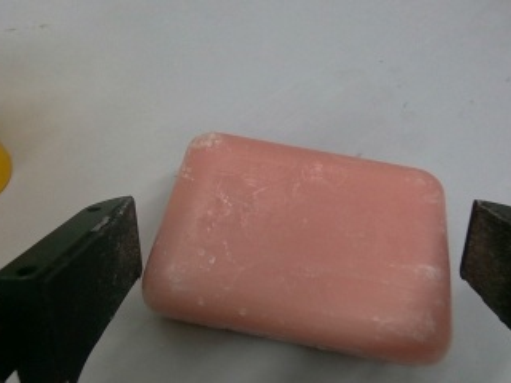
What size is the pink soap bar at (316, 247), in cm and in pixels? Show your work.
Real size ≈ 7.3 cm
Opposite edges: (165, 218), (449, 274)
Size in pixels = sqrt((449 - 165)^2 + (274 - 218)^2) = 289 px
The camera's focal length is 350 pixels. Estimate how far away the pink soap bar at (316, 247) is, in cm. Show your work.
Depth = focal length * real size / size in pixels = 350 * 7.3 / 289 = 8.8 cm
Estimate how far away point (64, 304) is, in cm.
6.1
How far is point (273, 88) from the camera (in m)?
0.149
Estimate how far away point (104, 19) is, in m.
0.163
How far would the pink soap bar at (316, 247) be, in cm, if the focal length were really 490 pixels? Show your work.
Depth = focal length * real size / size in pixels = 490 * 7.3 / 289 = 12.4 cm
